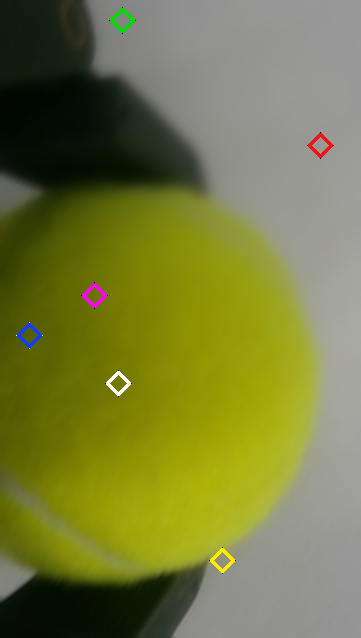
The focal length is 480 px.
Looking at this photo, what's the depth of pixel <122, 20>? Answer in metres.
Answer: 0.129
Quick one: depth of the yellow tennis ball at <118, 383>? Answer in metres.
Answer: 0.064
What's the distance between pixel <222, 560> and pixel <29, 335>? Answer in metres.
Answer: 0.087
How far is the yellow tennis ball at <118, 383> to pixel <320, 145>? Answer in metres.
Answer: 0.098
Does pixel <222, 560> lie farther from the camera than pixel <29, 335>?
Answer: yes
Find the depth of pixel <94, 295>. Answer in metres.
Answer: 0.066
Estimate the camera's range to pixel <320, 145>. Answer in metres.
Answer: 0.130
